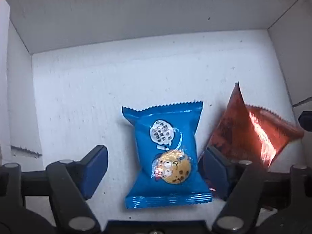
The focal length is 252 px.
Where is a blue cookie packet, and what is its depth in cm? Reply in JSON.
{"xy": [168, 153], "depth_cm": 18.9}
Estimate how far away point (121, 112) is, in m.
0.225
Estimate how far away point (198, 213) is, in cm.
21.1
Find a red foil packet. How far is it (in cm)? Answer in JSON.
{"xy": [250, 136], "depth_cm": 19.8}
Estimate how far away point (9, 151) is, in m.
0.119
